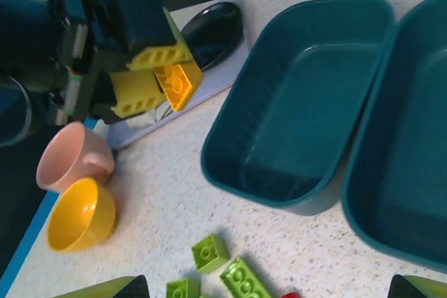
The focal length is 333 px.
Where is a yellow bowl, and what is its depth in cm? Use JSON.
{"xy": [80, 213], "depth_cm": 51.5}
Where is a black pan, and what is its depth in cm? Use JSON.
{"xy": [213, 30], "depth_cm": 56.6}
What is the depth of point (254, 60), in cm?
40.3
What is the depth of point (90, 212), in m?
0.52
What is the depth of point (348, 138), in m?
0.28
